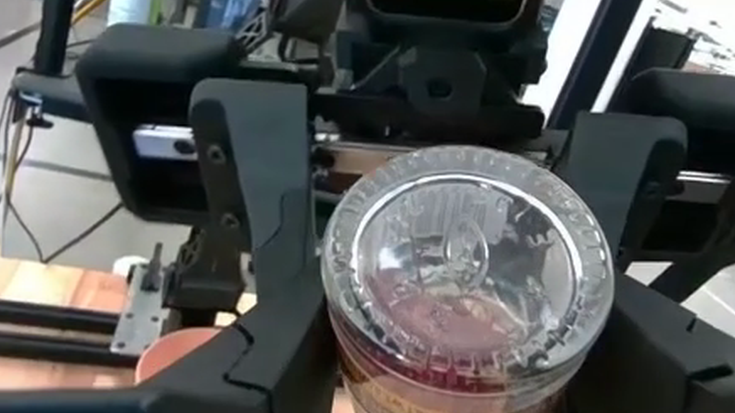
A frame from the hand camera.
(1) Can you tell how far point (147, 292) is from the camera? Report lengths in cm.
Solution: 75 centimetres, roughly.
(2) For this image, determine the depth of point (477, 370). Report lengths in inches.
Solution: It's 3 inches away.
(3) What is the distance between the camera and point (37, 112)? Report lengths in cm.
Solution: About 104 centimetres from the camera.
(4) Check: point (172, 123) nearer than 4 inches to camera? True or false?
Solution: False
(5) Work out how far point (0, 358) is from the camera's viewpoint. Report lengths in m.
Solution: 0.62 metres from the camera.
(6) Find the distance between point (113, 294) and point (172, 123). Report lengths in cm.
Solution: The distance is about 68 centimetres.
